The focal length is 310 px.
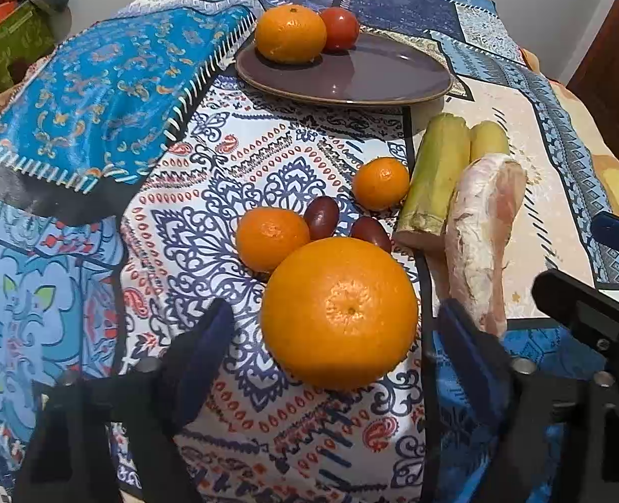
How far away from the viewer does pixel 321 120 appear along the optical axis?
213 mm

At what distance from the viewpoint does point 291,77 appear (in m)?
0.24

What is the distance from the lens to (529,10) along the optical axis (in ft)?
3.21

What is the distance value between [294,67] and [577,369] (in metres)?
0.33

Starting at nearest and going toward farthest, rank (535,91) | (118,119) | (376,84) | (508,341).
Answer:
(508,341)
(118,119)
(376,84)
(535,91)

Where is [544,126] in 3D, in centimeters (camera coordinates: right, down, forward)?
(26.4, -13.6, 25.2)

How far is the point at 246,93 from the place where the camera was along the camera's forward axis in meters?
0.22

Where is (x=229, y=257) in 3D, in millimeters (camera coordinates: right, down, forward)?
(-42, 3, 157)

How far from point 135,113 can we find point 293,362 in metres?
0.22

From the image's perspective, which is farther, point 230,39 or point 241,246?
point 230,39

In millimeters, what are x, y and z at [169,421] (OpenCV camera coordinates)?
(-35, 43, 63)

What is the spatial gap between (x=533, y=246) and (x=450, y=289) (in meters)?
0.10

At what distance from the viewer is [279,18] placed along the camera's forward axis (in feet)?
0.70

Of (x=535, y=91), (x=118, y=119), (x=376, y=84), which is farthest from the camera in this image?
(x=535, y=91)

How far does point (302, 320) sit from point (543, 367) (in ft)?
0.47

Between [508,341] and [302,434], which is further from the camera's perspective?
[508,341]

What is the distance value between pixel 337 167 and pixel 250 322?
11.2cm

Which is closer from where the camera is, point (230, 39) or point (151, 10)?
point (230, 39)

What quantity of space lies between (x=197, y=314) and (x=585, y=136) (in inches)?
18.72

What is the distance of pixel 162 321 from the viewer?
0.13 m

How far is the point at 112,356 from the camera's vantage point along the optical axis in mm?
129

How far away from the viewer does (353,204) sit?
0.18 meters

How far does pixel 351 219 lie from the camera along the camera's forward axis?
6.99 inches
